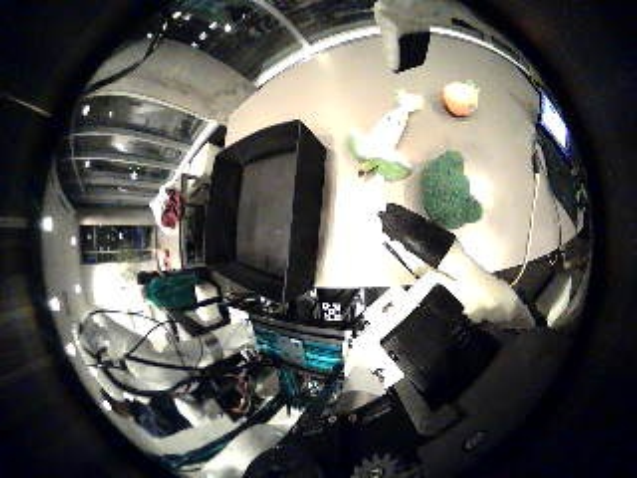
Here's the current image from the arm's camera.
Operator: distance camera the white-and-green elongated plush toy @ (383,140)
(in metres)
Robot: It's roughly 0.280 metres from the lens.
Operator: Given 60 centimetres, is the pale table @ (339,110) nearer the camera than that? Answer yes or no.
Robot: yes
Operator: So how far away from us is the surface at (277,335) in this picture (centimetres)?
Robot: 39.8 centimetres, roughly.
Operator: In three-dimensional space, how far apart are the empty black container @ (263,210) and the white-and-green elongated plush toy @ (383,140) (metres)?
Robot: Approximately 0.408 metres.
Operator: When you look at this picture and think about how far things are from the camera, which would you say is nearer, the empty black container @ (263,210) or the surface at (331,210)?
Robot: The surface at (331,210), by the look of it.
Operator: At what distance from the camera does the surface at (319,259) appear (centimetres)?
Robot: Depth: 40.5 centimetres.
